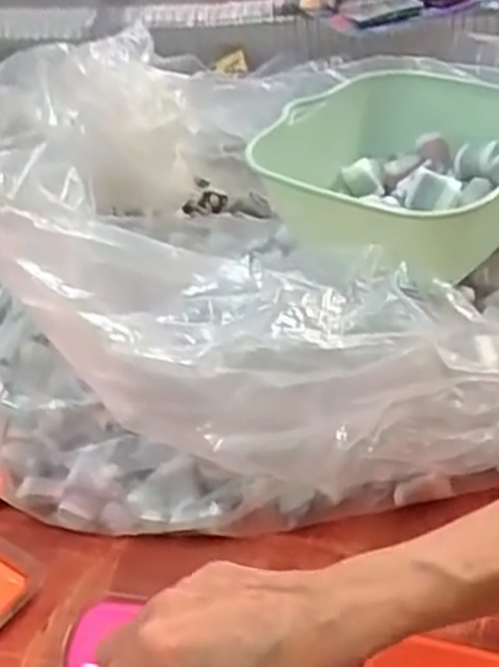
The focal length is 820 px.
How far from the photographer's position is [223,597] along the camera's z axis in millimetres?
331

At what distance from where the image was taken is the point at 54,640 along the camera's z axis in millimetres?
426

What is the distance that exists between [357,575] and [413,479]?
0.425 feet

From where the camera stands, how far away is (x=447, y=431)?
0.421m

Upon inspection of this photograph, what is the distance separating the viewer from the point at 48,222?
16.09 inches

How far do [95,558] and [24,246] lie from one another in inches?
6.82

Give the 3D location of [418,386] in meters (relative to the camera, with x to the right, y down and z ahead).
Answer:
(0.086, 0.028, 0.408)

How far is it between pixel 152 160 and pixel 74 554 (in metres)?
0.233

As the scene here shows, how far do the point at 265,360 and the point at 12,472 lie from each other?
18.0cm

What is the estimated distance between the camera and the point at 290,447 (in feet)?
1.324

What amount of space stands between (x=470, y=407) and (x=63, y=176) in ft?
0.895

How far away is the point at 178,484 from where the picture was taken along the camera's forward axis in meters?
0.459

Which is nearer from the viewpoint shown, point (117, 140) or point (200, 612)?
point (200, 612)

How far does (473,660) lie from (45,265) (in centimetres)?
27.8

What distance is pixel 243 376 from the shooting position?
0.402 m

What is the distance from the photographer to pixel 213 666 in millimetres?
309

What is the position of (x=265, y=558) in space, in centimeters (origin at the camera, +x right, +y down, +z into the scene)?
(0.9, 12.7, 44.9)

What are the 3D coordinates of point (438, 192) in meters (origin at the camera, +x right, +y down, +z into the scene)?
(0.115, -0.083, 0.500)

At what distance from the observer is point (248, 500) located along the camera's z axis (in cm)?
44.5
